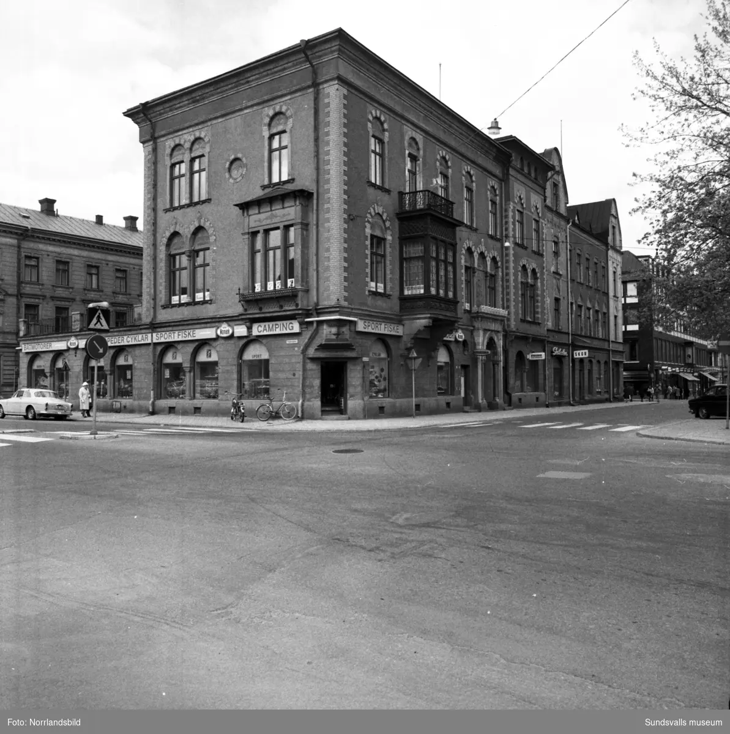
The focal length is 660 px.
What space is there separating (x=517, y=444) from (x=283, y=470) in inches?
280

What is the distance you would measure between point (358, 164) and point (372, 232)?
9.66 feet

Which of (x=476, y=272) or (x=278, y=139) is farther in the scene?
(x=476, y=272)

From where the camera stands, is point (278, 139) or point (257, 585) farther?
point (278, 139)

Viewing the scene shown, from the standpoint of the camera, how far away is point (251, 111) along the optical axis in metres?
30.2

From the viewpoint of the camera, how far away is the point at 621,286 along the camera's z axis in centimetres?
7069

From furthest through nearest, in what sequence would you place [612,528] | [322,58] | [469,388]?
[469,388] → [322,58] → [612,528]

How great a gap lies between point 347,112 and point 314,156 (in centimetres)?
229

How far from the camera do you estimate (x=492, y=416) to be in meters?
32.2

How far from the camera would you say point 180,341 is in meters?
32.4

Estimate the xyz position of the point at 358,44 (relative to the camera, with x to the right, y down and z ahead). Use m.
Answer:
(-0.28, -13.64, 28.03)

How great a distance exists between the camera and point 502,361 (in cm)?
3984

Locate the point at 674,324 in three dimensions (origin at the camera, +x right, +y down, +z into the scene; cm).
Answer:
(1048, -144, 2250)

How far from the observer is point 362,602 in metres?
4.75

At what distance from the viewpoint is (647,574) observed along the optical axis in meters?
5.38

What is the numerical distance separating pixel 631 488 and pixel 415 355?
2103cm

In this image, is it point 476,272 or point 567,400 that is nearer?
point 476,272

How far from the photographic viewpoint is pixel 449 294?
106 feet

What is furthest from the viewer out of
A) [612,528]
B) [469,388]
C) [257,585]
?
[469,388]

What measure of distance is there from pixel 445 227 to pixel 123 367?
18.6 m

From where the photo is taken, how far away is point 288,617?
445 centimetres

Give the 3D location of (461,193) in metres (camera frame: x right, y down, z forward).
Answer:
(5.29, -9.56, 36.56)

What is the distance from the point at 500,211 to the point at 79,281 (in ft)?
111
